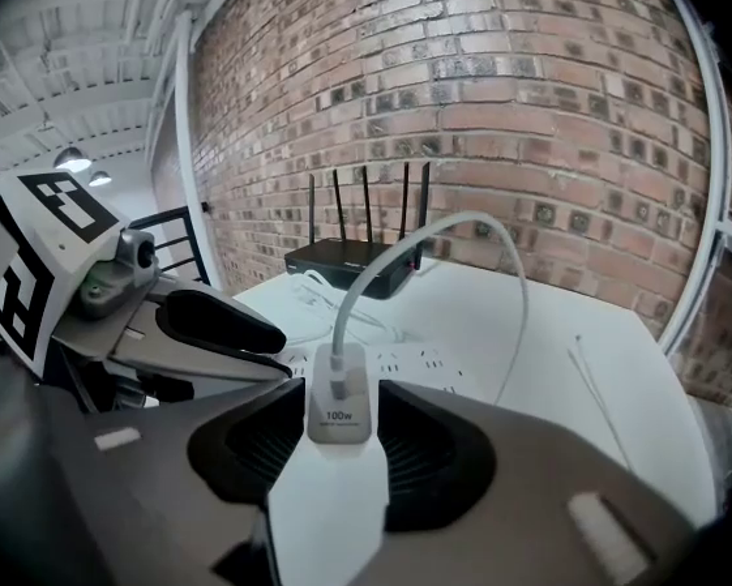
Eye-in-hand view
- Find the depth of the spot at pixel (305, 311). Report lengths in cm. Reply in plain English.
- I'd say 29.0cm.
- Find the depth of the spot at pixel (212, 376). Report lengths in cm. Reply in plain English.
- I'd say 7.5cm.
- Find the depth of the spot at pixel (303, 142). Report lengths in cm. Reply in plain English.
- I'd say 52.4cm.
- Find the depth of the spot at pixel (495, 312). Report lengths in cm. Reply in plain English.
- I'd say 28.4cm.
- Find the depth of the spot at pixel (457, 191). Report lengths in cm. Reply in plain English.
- I'd say 39.1cm.
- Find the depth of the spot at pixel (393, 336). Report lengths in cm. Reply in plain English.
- I'd say 22.3cm.
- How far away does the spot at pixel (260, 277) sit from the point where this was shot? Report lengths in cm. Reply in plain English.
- It's 105.8cm away.
